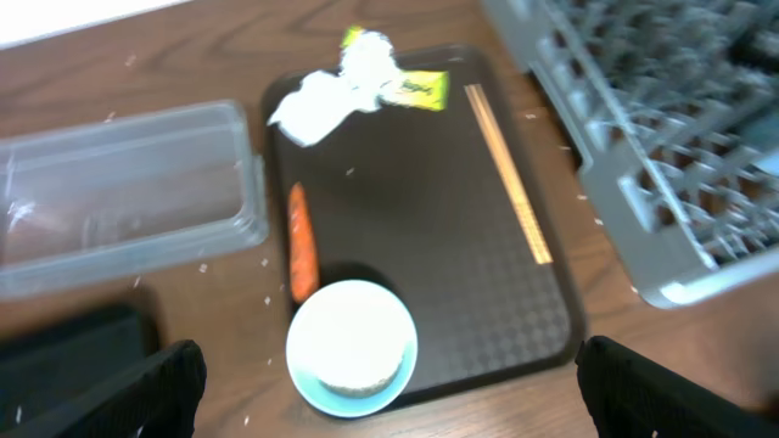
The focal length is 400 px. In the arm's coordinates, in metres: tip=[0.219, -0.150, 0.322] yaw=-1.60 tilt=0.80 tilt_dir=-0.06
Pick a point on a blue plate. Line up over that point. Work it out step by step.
Blue plate: at (345, 406)
Spot straight below the gripper: (380, 361)
Error right in the image: about -0.032 m
Error up in the image: about -0.040 m
Image right, in the arm's axes = (cos(yaw), sin(yaw)) = (cos(-1.60), sin(-1.60)) = (-0.029, -1.000)
Image up, in the arm's axes = (-sin(yaw), cos(yaw)) = (1.000, -0.029)
Move = error right * image right + error up * image up = -0.032 * (-0.029, -1.000) + (-0.040) * (1.000, -0.029) = (-0.039, 0.033) m
Goal = tip + move = (0.219, -0.150) + (-0.039, 0.033) = (0.180, -0.117) m
Length of the move = sqrt((-0.039)^2 + 0.033^2) = 0.051 m
Lined up before moving (within 0.02 m)? 0.051 >= 0.02, so no
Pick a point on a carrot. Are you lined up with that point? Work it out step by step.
Carrot: at (304, 263)
Spot straight below the gripper: (380, 361)
Error right in the image: about -0.080 m
Error up in the image: about 0.094 m
Image right, in the arm's axes = (cos(yaw), sin(yaw)) = (cos(-1.60), sin(-1.60)) = (-0.029, -1.000)
Image up, in the arm's axes = (-sin(yaw), cos(yaw)) = (1.000, -0.029)
Move = error right * image right + error up * image up = -0.080 * (-0.029, -1.000) + 0.094 * (1.000, -0.029) = (0.096, 0.077) m
Goal = tip + move = (0.219, -0.150) + (0.096, 0.077) = (0.315, -0.073) m
Length of the move = sqrt(0.096^2 + 0.077^2) = 0.123 m
Lined up (within 0.02 m)? 0.123 >= 0.02, so no
